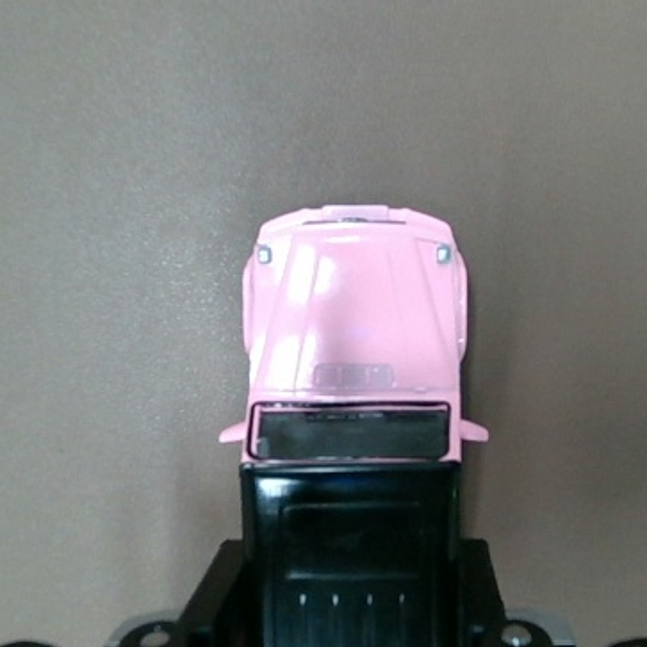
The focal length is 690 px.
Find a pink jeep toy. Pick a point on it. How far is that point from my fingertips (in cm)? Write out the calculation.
Where the fingertips would meet: pixel (352, 575), depth ≈ 16.4 cm
Pink jeep toy: pixel (352, 287), depth ≈ 15.5 cm
Forward = object depth − fingertip depth = 15.5 − 16.4 = -0.9 cm
Right of the fingertips ≈ 0.0 cm
Down from the fingertips ≈ -6.8 cm
Distance = √(forward² + right² + down²) = √((-0.9)² + 0.0² + (-6.8)²) = 6.9 cm
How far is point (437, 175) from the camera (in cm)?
17.9
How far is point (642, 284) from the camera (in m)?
0.18
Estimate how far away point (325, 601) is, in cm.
14.0
